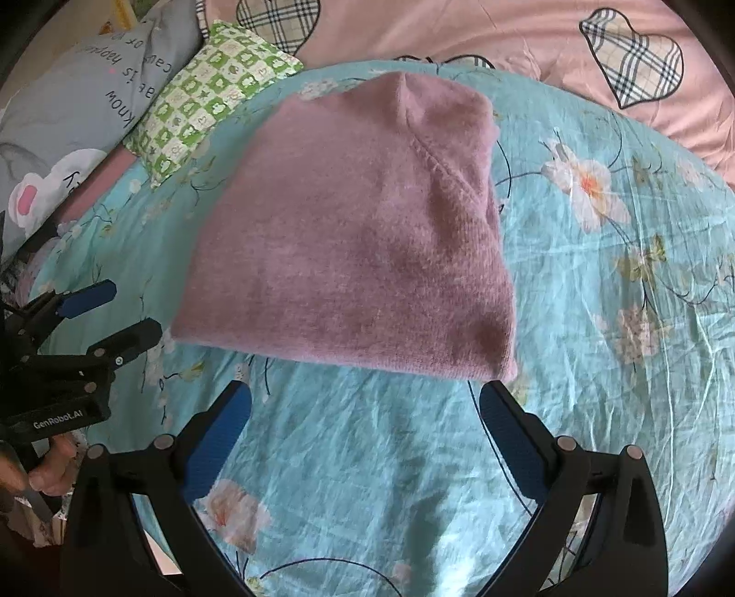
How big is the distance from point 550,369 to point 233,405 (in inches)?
6.88

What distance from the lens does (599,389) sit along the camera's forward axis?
0.134 meters

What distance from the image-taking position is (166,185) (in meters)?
0.351

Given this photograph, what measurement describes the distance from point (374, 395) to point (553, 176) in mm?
253

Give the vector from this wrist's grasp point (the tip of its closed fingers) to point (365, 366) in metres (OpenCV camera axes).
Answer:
(-0.001, -0.004, 0.016)

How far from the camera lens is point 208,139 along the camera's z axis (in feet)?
1.209

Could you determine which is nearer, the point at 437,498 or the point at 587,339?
the point at 437,498

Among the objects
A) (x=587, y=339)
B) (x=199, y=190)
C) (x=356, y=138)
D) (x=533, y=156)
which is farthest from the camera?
(x=199, y=190)

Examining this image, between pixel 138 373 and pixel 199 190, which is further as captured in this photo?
pixel 199 190

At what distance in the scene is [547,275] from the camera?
17.8 centimetres

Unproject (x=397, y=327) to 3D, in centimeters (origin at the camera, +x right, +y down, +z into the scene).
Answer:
(1.6, 1.2, 14.4)

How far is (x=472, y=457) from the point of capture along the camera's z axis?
5.27 inches

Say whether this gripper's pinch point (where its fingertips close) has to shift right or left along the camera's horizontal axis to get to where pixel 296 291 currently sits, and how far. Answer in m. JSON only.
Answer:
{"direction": "left", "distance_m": 0.041}

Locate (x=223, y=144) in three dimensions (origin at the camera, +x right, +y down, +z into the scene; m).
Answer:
(-0.223, -0.247, 0.349)

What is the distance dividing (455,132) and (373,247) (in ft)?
0.369

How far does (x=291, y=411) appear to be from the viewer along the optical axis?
0.531ft

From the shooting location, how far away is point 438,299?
142 millimetres

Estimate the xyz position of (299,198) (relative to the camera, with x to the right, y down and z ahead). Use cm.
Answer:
(-4.3, -6.7, 16.8)

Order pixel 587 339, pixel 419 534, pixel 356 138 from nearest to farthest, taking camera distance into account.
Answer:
1. pixel 419 534
2. pixel 587 339
3. pixel 356 138

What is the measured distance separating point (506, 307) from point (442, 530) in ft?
0.407

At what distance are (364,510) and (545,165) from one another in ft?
1.041

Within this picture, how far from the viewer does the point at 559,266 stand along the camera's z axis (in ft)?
0.591

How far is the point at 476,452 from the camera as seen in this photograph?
13.5cm

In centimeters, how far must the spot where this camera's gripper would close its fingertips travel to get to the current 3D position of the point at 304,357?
4.2

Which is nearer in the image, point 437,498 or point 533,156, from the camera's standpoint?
point 437,498

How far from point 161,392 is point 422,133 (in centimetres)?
29.0

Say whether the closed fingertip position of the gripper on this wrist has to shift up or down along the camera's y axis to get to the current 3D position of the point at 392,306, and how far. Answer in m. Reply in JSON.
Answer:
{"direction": "up", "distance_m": 0.035}
